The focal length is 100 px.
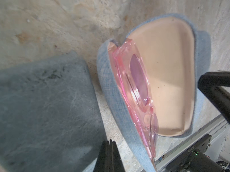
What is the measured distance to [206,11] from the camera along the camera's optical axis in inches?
5.95

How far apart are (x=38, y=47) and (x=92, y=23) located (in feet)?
0.156

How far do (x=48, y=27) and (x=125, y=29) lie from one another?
0.068 meters

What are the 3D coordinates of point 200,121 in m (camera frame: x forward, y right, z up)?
(0.273, 0.235, -0.091)

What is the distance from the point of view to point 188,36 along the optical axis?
7.5cm

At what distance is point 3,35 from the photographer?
0.062m

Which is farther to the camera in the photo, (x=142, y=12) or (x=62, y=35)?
(x=142, y=12)

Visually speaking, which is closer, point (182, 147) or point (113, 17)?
point (113, 17)

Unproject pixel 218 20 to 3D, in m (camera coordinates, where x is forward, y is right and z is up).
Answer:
(0.170, 0.168, 0.100)

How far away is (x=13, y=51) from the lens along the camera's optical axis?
6.7 cm

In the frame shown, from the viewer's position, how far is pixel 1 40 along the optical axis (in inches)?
2.47

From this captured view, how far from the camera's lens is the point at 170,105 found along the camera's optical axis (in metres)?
0.111

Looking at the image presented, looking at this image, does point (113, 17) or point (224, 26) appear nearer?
point (113, 17)

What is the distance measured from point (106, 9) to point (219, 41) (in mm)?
224

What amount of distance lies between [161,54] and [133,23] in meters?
0.043

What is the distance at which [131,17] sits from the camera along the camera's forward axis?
3.94 inches

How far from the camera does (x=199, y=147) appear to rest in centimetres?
28.9
